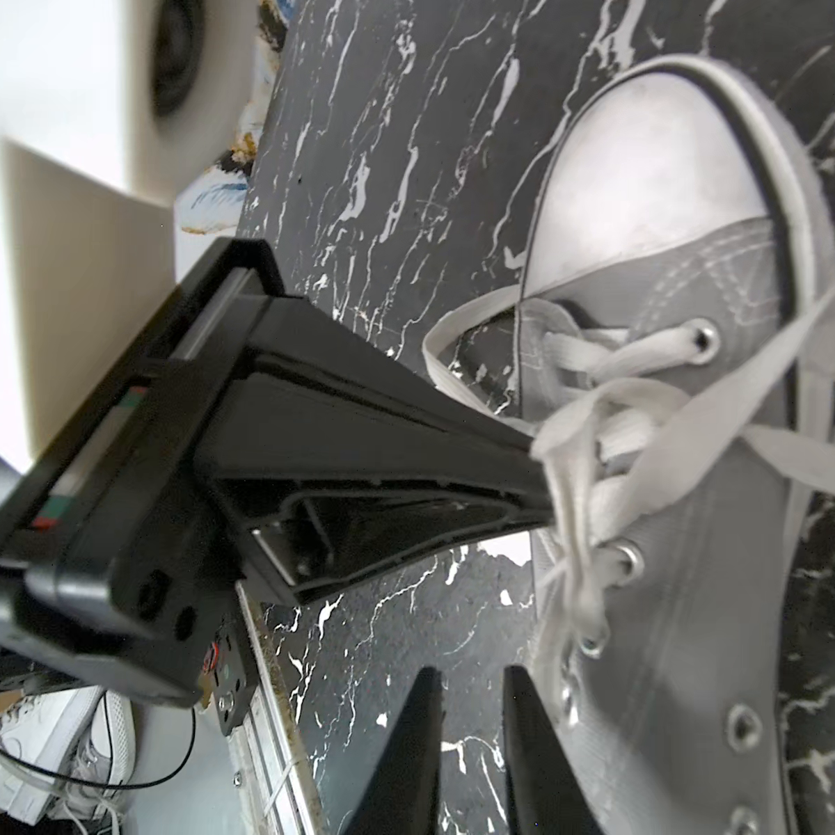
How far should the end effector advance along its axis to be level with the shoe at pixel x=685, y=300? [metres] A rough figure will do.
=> 0.05 m.
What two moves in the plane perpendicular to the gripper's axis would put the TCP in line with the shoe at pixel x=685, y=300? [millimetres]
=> Right: 43 mm / up: 63 mm.
